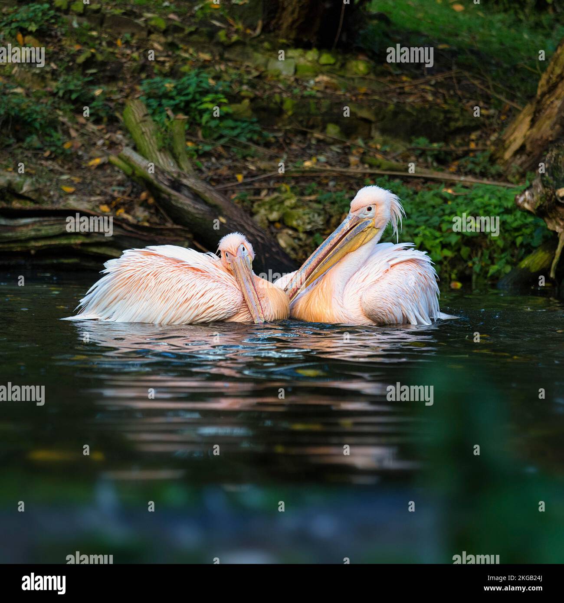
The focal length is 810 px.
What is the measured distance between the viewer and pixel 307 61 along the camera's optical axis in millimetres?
14578

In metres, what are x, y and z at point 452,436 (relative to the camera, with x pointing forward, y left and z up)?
(3.56, -0.75, -0.59)

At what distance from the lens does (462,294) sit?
9.14 meters

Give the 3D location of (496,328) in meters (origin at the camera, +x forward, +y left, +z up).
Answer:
(6.45, -1.70, -0.21)

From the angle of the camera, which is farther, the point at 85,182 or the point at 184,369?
the point at 85,182

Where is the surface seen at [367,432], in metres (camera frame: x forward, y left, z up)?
(3.53, -0.37, -0.57)

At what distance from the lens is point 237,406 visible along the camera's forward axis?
3.91m

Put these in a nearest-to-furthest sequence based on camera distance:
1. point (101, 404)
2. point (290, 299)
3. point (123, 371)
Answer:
point (101, 404) → point (123, 371) → point (290, 299)

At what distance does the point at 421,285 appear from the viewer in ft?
21.8

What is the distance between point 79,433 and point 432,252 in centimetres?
767

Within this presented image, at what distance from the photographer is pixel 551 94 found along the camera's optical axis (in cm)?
1132

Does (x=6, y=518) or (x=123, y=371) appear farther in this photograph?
(x=123, y=371)

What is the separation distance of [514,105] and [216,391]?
11104 millimetres

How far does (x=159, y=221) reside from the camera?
11.1 meters

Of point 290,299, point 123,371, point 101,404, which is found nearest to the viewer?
point 101,404

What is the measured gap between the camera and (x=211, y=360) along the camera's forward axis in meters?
4.95

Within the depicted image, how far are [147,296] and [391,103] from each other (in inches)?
332

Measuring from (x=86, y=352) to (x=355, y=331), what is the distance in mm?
2131

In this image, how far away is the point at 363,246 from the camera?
7.00 metres

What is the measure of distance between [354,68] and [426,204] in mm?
4652

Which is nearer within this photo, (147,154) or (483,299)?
(483,299)

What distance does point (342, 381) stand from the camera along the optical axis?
4.45m
